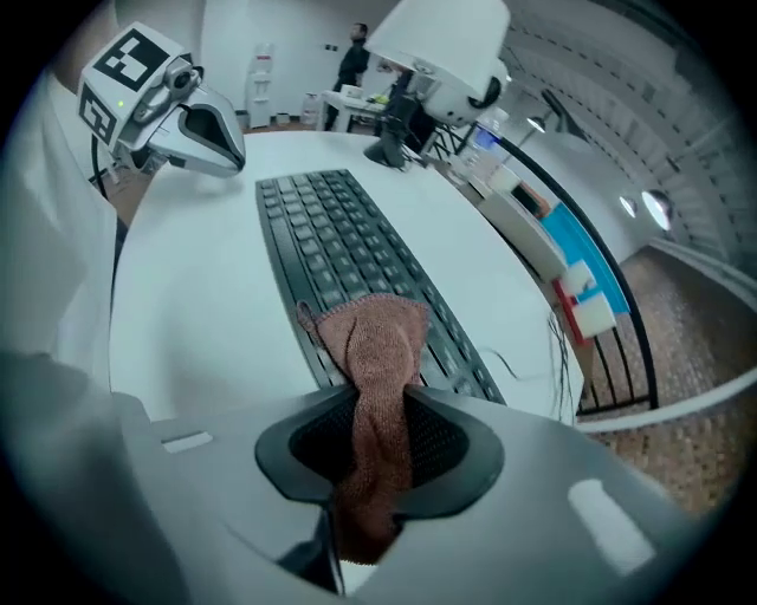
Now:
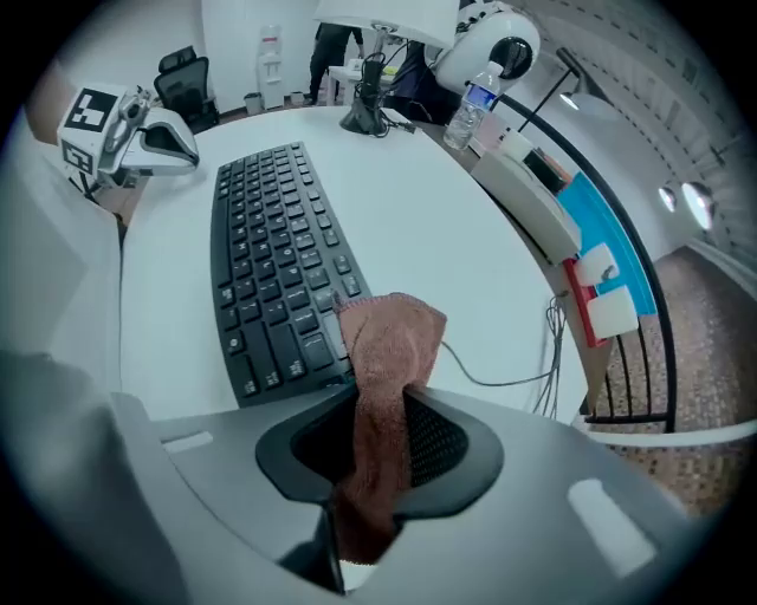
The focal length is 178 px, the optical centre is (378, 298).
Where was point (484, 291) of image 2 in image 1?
[510, 309]
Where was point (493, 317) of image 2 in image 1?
[519, 329]
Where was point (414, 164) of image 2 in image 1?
[437, 200]
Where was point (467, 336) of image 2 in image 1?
[508, 346]
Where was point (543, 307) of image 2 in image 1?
[545, 318]
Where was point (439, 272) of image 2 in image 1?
[481, 297]
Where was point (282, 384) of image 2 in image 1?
hidden
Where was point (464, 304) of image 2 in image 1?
[501, 321]
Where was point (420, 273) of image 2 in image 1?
[470, 299]
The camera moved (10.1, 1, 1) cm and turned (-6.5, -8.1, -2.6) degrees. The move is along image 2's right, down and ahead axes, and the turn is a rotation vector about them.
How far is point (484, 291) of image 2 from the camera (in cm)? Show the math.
In image 1: (510, 309)
Lens distortion: too large to triangulate
Depth ≈ 19.0 cm
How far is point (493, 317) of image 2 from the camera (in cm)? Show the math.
In image 1: (519, 329)
Lens distortion: too large to triangulate
Depth ≈ 18.1 cm
